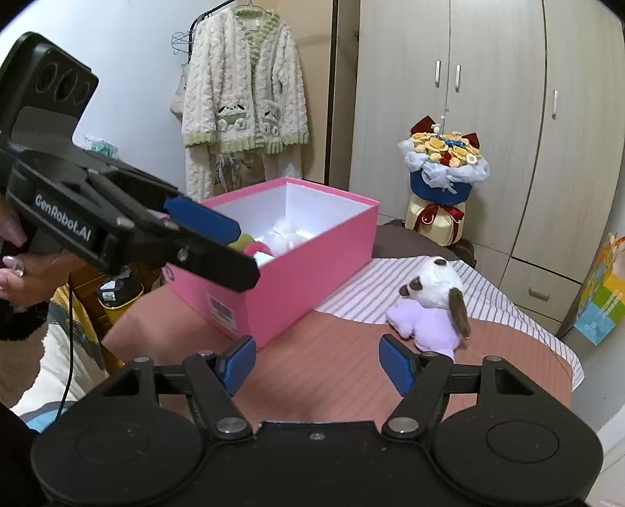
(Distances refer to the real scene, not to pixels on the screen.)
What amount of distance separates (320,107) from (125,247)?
130.8 cm

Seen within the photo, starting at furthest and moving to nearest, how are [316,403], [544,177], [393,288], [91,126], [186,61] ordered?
[186,61]
[91,126]
[544,177]
[393,288]
[316,403]

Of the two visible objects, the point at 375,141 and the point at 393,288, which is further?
the point at 375,141

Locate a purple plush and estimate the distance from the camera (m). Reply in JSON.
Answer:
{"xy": [426, 324], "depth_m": 0.327}

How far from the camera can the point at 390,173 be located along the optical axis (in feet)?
3.399

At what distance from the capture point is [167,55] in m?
1.055

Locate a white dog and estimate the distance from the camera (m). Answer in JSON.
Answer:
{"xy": [438, 289], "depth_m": 0.338}

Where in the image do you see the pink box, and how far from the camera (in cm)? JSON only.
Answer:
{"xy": [313, 269], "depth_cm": 34.9}

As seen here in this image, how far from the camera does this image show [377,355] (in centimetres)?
32.5

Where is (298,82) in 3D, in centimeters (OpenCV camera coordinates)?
(-7.4, -82.5, 103.9)

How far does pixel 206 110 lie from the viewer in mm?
865

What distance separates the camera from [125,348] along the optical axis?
0.304 metres

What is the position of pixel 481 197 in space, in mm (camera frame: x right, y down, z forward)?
(582, -276, 883)

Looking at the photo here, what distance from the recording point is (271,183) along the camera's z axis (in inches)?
20.15

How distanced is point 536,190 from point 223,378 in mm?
1072

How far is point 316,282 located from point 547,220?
919 mm

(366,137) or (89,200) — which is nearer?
(89,200)

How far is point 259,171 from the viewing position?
1.475 meters

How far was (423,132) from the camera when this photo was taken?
73.6cm

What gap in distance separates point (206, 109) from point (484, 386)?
3.625 feet
